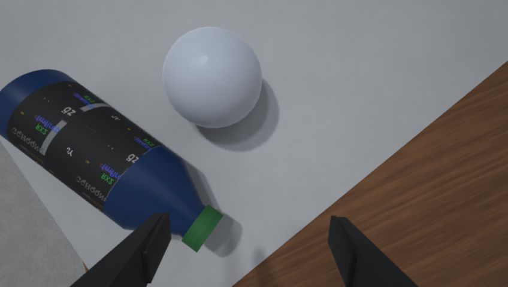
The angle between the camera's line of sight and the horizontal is 84 deg.
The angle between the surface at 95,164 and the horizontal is 0 deg.
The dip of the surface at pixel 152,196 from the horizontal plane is 30 deg.
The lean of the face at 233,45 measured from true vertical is 54 deg.
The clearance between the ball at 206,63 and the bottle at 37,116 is 1.0 inches.
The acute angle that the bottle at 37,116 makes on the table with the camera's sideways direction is 36 deg.
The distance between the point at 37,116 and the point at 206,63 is 4.3 inches.
